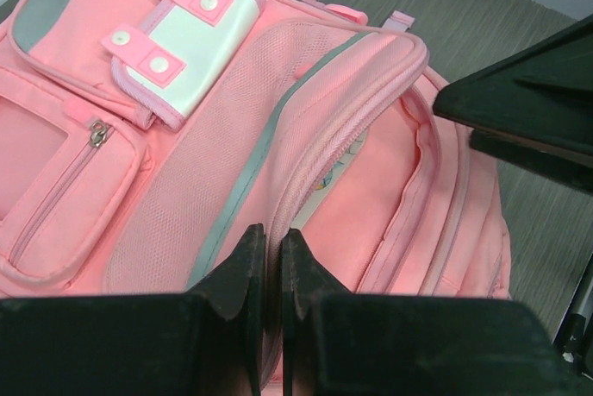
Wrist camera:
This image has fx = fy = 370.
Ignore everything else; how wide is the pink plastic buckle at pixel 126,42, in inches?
0.9 in

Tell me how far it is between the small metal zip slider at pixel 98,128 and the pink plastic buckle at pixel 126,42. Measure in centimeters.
6.3 cm

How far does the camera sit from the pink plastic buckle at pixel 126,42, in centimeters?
25.0 cm

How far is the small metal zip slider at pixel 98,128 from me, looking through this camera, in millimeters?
235 mm

